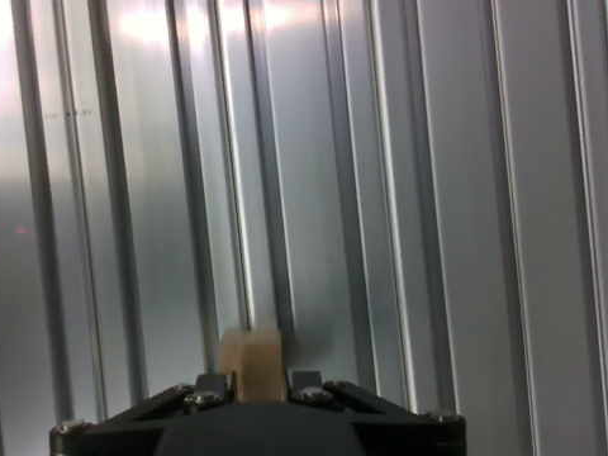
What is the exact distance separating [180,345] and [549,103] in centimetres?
22.9

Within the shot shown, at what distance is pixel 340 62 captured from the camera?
29.9 centimetres

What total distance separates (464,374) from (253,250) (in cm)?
12.8

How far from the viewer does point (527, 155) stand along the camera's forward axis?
0.304 m

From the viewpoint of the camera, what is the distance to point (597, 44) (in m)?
0.304

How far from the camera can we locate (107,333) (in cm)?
29.8

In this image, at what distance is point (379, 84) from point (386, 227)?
0.245ft

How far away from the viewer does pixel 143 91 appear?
0.295 m

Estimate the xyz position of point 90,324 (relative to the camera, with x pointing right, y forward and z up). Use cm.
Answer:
(-11.3, 29.8, -5.1)

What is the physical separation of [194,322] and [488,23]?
0.217 meters

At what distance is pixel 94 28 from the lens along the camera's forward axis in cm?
29.3

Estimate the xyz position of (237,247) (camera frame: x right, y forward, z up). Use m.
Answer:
(-0.035, 0.300, -0.010)

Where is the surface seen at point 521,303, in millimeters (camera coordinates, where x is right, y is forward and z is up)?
(113, 308, -39)

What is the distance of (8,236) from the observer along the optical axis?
294 millimetres

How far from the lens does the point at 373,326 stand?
0.304 m

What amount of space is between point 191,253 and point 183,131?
2.55 inches

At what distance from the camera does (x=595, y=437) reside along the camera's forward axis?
312 millimetres

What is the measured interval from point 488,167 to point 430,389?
4.71 inches
